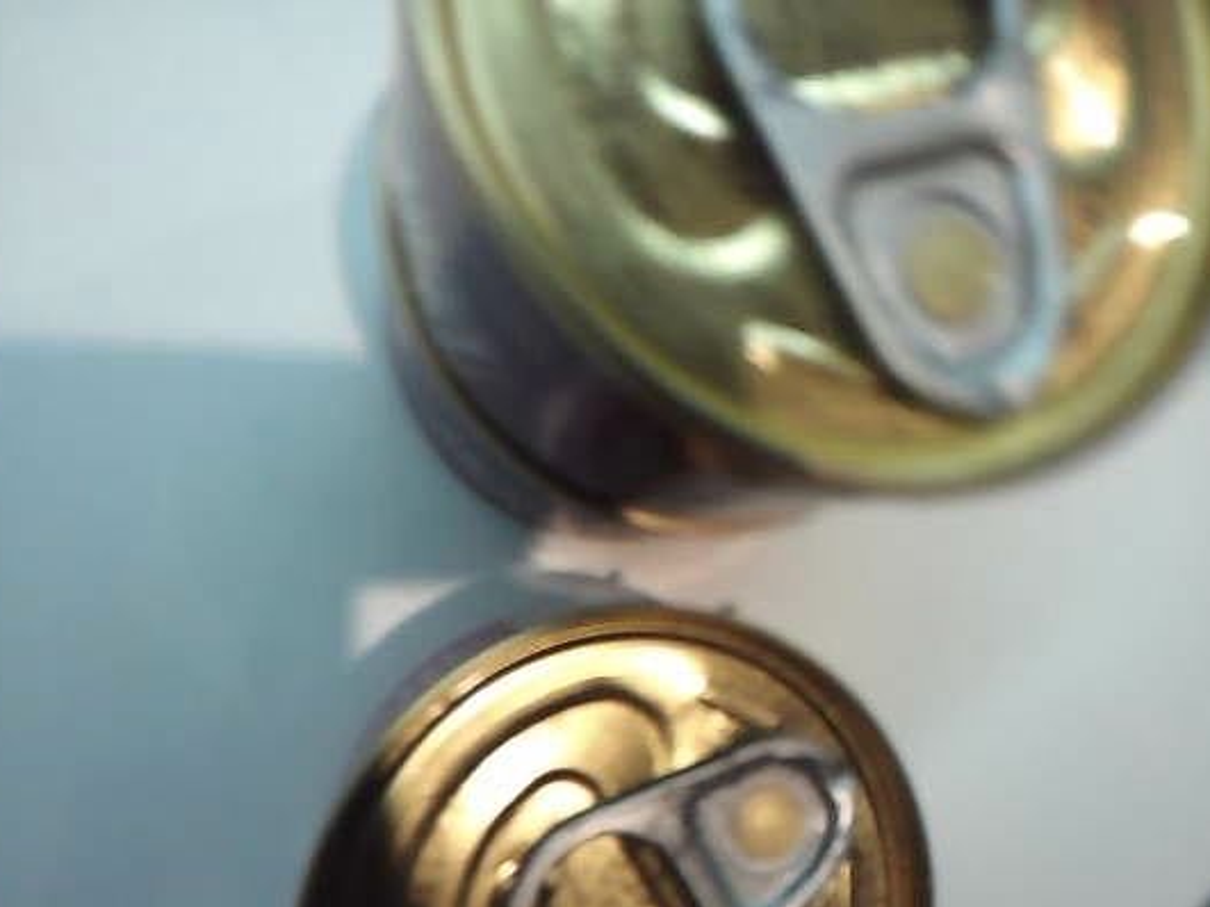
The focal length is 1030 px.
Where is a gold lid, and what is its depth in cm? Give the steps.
Position in the image: (582, 716)
Edge pixels: (320, 851), (924, 851)
Apparent size = 924 − 320 = 604 px
True size ≈ 4.7 cm
Distance from the camera = focal length × true size ÷ apparent size = 1030 × 4.7 ÷ 604 = 8.0 cm
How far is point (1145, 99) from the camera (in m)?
0.064
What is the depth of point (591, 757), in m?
0.080
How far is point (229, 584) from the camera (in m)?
0.112
